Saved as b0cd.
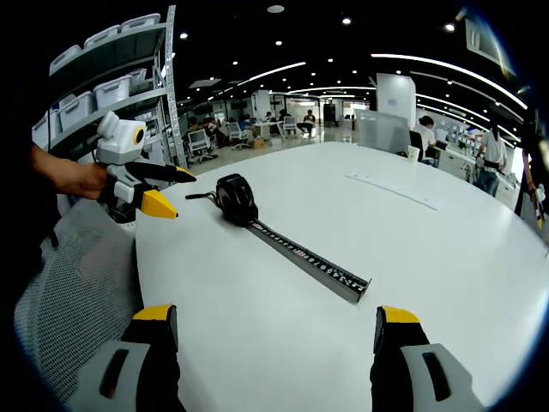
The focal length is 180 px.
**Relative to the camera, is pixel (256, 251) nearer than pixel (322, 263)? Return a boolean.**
False

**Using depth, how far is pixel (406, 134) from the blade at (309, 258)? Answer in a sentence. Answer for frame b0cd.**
Pixel (406, 134) and the blade at (309, 258) sit about 1253 millimetres from each other.

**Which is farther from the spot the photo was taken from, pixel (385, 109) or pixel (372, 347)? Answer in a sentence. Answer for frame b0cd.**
Of pixel (385, 109) and pixel (372, 347), the more remote from the camera is pixel (385, 109).

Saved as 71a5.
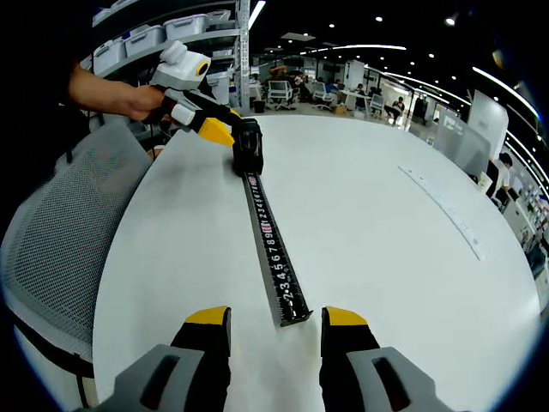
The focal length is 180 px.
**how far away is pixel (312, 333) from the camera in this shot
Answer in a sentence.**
Along the camera's viewing axis, pixel (312, 333) is 125 millimetres out.

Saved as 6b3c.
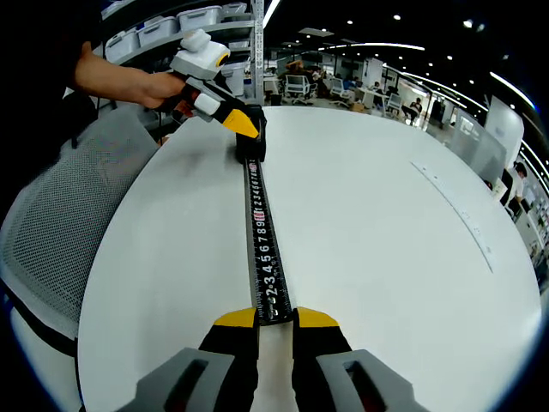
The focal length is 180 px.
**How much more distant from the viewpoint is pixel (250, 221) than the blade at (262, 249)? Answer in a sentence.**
The depth of pixel (250, 221) exceeds that of the blade at (262, 249) by 26 millimetres.

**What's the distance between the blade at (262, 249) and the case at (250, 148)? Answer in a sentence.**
A straight line from the blade at (262, 249) to the case at (250, 148) would be 169 millimetres long.

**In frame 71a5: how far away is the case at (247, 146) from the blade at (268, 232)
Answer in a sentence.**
The distance of the blade at (268, 232) from the case at (247, 146) is about 148 millimetres.

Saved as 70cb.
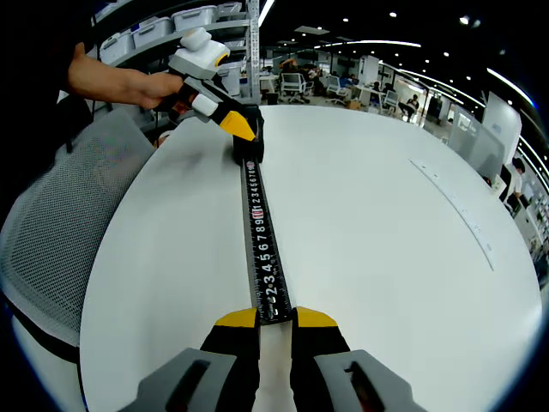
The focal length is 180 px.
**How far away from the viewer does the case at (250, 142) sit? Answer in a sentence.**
Seen from the camera, the case at (250, 142) lies at a depth of 245 millimetres.

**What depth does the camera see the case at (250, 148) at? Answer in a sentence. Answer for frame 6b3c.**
The camera sees the case at (250, 148) at a depth of 257 millimetres.

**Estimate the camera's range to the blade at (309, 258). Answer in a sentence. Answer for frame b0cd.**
Relative to the camera, the blade at (309, 258) sits at a depth of 228 millimetres.

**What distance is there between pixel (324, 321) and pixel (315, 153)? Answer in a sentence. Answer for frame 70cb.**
Pixel (324, 321) and pixel (315, 153) are 258 millimetres apart.

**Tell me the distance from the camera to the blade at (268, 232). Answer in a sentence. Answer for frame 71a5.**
Looking through the camera, the blade at (268, 232) is about 195 millimetres away.

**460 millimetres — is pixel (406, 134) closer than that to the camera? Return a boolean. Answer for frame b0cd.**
False

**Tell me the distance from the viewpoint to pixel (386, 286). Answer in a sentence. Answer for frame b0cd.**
The camera is separated from pixel (386, 286) by 182 millimetres.

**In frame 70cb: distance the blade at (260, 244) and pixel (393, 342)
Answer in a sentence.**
The blade at (260, 244) and pixel (393, 342) sit about 145 millimetres from each other.

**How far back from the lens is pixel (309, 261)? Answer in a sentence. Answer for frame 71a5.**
Pixel (309, 261) is at a depth of 174 millimetres.

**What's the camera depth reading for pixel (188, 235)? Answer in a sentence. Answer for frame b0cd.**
Measured from the camera, pixel (188, 235) is 305 millimetres away.

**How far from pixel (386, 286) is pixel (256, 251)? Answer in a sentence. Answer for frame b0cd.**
Going straight from pixel (256, 251) to pixel (386, 286) covers 184 millimetres.

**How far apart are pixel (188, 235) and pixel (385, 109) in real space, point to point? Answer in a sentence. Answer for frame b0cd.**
Measured in 3D, the distance from pixel (188, 235) to pixel (385, 109) is 4692 millimetres.

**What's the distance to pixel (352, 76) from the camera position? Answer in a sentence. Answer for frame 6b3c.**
The distance between the lens and pixel (352, 76) is 3909 millimetres.

